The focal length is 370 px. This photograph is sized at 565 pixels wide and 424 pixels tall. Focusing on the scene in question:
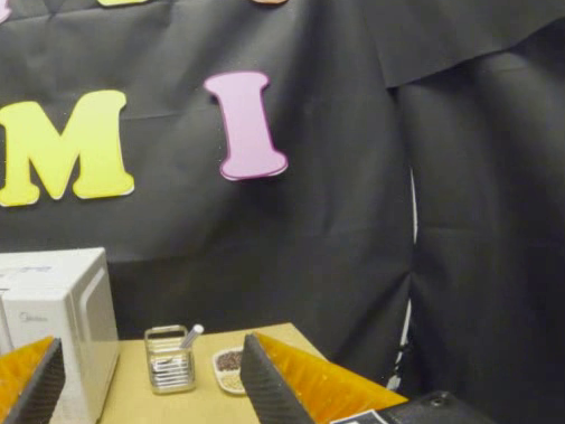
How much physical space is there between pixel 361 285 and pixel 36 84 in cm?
105.8

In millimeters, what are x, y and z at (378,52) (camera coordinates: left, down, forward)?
(-312, -478, 890)

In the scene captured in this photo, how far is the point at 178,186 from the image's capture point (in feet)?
2.689

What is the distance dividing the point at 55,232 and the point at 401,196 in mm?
889

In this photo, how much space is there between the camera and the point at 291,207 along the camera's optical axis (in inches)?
35.25

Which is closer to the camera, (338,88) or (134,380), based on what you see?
(134,380)

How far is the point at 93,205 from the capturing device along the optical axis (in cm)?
75.9

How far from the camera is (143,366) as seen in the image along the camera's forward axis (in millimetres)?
594

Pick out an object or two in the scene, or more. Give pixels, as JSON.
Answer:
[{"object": "clear glass jar", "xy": [170, 359]}]

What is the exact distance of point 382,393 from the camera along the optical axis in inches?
4.00

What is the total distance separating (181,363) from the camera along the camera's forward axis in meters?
0.579

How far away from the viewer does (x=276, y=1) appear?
88.0cm

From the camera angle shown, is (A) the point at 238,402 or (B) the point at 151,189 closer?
(A) the point at 238,402

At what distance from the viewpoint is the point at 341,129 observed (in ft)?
2.983

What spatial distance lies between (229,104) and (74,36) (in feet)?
1.580

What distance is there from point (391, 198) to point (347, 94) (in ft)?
1.051

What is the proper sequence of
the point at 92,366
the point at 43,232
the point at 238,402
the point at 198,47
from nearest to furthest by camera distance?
the point at 92,366, the point at 238,402, the point at 43,232, the point at 198,47

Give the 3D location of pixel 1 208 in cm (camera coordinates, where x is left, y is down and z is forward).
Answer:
(67.5, -0.5, 67.4)
